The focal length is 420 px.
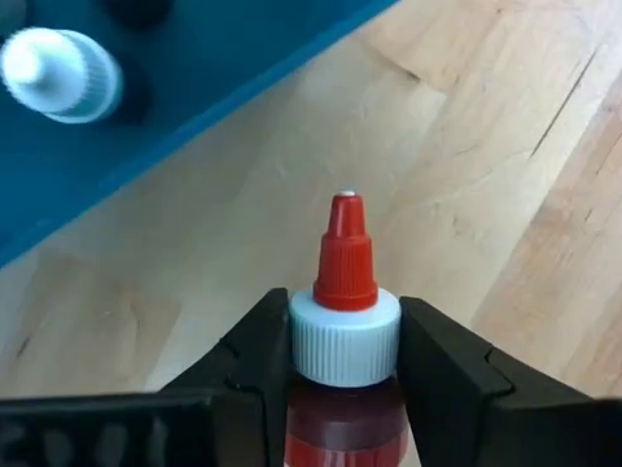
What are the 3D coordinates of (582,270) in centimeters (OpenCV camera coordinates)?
(9.6, 1.3, 14.7)

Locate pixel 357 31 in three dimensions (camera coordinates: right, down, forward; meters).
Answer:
(0.013, -0.057, 0.119)

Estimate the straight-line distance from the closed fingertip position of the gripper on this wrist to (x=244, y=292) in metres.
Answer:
0.04

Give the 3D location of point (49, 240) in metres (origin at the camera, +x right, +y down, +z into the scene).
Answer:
(-0.076, 0.002, 0.122)

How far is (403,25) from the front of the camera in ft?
0.40

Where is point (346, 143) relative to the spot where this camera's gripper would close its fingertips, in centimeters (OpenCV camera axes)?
(0.1, -4.7, 1.7)

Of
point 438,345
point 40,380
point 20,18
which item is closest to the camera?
point 438,345

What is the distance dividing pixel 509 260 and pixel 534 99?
2.07 inches

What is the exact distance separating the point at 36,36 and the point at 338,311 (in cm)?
7.9

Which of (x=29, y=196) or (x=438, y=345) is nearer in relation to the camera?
(x=438, y=345)

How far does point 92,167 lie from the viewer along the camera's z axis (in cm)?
11.7

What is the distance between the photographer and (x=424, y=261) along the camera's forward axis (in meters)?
0.14

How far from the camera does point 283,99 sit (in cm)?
12.1

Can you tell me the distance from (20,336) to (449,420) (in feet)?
0.41

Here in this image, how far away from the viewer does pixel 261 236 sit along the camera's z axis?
130 mm

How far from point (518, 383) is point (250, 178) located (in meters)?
0.09

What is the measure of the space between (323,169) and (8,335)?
0.11m

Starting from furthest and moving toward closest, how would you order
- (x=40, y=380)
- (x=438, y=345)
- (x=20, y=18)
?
(x=40, y=380), (x=20, y=18), (x=438, y=345)

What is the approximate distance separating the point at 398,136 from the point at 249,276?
0.208ft

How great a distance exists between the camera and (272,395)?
0.07 metres

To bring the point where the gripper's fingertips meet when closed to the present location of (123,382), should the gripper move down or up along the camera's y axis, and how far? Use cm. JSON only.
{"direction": "down", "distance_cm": 2.8}

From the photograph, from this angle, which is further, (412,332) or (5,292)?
(5,292)

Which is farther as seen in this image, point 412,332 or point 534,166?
point 534,166

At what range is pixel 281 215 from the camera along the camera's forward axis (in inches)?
5.09

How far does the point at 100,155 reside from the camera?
4.59 inches

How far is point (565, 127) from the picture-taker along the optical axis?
0.13 meters

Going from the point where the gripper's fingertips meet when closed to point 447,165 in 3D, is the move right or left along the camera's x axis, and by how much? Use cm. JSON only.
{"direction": "right", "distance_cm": 3.3}
